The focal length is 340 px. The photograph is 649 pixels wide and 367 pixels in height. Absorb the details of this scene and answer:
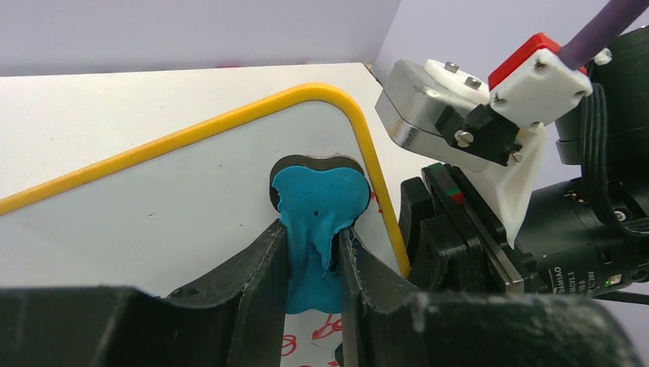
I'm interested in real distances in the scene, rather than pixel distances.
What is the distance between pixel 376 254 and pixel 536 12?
51.7 centimetres

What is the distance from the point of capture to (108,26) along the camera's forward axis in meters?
0.50

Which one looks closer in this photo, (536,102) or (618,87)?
(536,102)

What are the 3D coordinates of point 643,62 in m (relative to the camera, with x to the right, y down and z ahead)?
(0.131, -0.050, 0.139)

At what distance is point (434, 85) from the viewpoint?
0.377ft

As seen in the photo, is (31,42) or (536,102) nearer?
(536,102)

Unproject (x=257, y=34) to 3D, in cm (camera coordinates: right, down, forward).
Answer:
(-12.2, -27.0, 62.1)

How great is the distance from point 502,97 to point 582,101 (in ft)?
0.28

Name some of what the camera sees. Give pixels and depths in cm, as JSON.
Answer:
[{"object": "blue eraser", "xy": [320, 205], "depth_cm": 12.9}]

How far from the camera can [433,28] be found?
2.109 ft

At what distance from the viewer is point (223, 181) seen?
0.444ft

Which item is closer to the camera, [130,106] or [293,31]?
[130,106]

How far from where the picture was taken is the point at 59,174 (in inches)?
16.06

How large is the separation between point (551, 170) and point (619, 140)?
0.42 meters

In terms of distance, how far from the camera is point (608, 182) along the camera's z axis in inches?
6.14

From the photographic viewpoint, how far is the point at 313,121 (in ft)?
0.41

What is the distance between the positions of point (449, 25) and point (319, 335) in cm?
60.6

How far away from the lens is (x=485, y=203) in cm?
13.8
